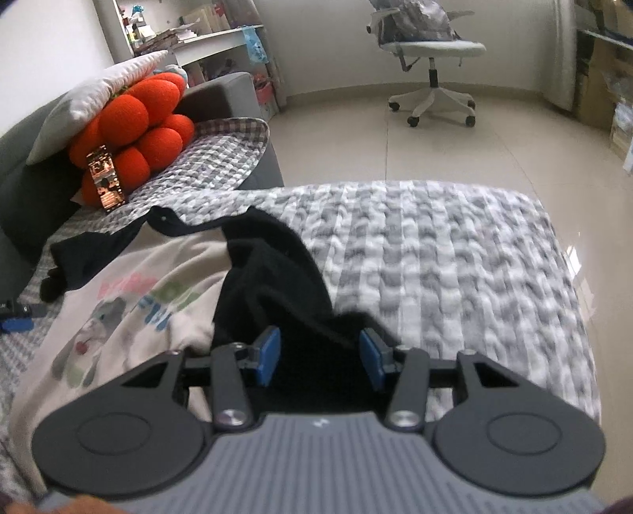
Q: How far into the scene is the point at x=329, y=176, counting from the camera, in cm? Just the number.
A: 120.8
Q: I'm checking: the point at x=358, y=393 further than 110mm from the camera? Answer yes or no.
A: Yes.
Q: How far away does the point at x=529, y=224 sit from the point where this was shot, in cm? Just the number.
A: 27.0
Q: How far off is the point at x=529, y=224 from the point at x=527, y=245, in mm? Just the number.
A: 44
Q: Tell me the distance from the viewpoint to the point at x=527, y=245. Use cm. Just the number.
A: 24.5
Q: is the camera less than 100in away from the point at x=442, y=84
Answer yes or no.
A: Yes.
